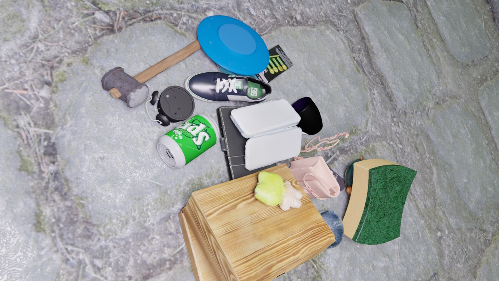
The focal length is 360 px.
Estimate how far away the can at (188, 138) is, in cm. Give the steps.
Edges: (160, 158), (215, 123)
Real span parallel to the image plane ≈ 15.6 cm
Apparent span = √((215 − 160)² + (158 − 123)²) = 65 px
Depth = focal length × real span / apparent span = 360 × 15.6 / 65 = 86.4 cm
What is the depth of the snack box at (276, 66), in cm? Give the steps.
Edges: (255, 75), (286, 54)
Real span parallel to the image plane ≈ 11.1 cm
Apparent span = √((286 − 255)² + (75 − 54)²) = 37 px
Depth = focal length × real span / apparent span = 360 × 11.1 / 37 = 108.0 cm
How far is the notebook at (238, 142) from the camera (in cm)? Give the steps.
Edges: (232, 106), (252, 173)
Real span parallel to the image plane ≈ 19.4 cm
Apparent span = √((252 − 232)² + (173 − 106)²) = 70 px
Depth = focal length × real span / apparent span = 360 × 19.4 / 70 = 99.8 cm
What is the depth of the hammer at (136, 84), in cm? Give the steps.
Edges: (102, 81), (201, 47)
Real span parallel to the image plane ≈ 26.1 cm
Apparent span = √((201 − 102)² + (81 − 47)²) = 105 px
Depth = focal length × real span / apparent span = 360 × 26.1 / 105 = 89.5 cm
